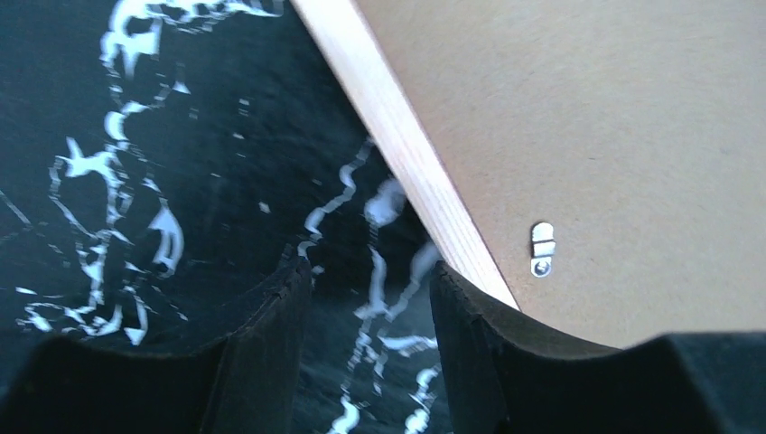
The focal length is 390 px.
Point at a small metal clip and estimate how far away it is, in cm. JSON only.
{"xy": [544, 244], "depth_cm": 14.9}
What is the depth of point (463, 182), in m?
0.142
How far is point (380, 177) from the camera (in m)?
0.150
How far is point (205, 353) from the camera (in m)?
0.061
